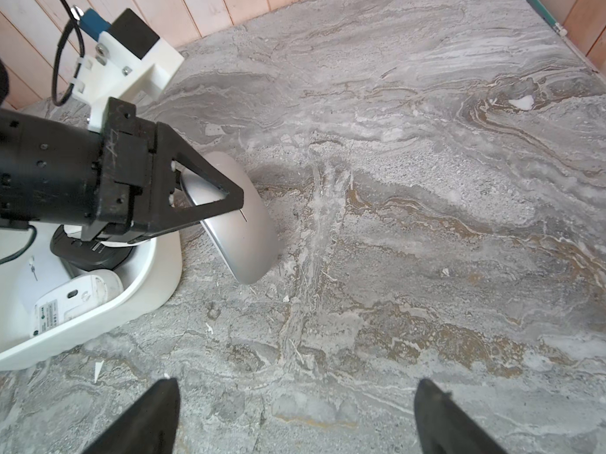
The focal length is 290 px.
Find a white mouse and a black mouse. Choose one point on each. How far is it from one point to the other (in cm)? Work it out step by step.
White mouse: pixel (75, 299), depth: about 30.3 cm
Black mouse: pixel (93, 250), depth: about 33.0 cm
Offset in the image plane: about 4.5 cm
Depth offset = 33.0 - 30.3 = 2.7 cm
Total distance = sqrt(offset in the image plane^2 + depth offset^2) = sqrt(4.5^2 + 2.7^2) = 5.2 cm
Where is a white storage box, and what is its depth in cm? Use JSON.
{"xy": [52, 336], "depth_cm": 26.0}
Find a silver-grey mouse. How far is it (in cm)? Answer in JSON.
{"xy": [245, 231], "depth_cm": 24.8}
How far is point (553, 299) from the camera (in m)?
0.230
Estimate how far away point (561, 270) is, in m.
0.237
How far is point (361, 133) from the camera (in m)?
0.344
